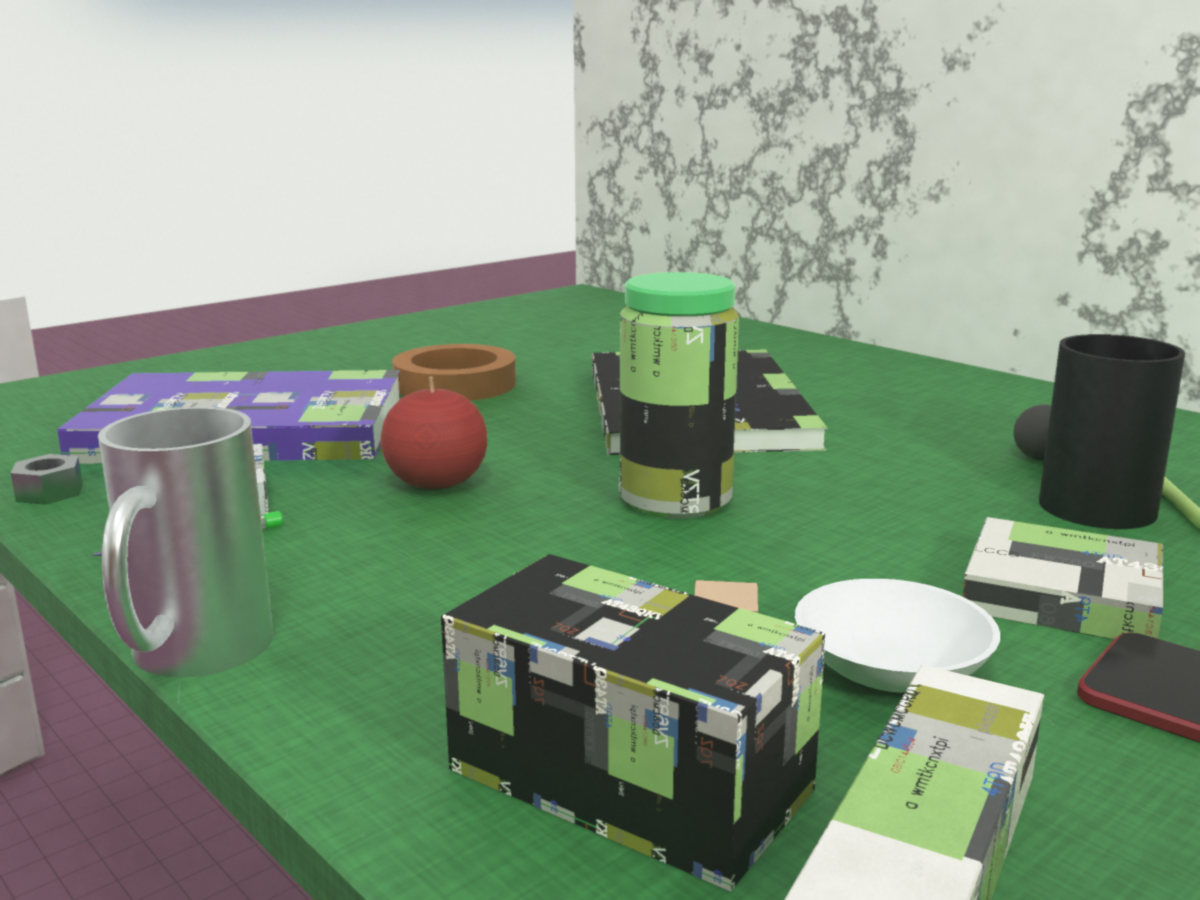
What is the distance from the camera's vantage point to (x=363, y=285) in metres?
5.515

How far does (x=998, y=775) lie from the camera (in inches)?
15.58

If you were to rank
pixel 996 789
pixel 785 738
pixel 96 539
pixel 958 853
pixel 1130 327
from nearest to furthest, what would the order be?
pixel 958 853 < pixel 996 789 < pixel 785 738 < pixel 96 539 < pixel 1130 327

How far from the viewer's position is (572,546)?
68.0 cm

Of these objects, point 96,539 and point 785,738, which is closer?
point 785,738

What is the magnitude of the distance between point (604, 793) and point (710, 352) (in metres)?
0.328

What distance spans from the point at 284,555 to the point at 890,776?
1.306ft

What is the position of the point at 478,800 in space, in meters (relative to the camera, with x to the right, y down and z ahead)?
(-0.048, 0.137, 0.448)

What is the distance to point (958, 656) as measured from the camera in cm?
53.9

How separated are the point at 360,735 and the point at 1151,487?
495mm

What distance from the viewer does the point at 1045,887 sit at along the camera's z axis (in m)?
0.400

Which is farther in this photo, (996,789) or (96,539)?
(96,539)

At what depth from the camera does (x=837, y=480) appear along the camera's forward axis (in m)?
0.784

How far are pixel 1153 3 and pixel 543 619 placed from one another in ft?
2.483

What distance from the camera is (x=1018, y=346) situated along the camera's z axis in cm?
103.4

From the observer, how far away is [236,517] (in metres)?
0.529

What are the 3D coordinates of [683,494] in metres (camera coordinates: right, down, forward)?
(0.052, 0.028, 0.708)
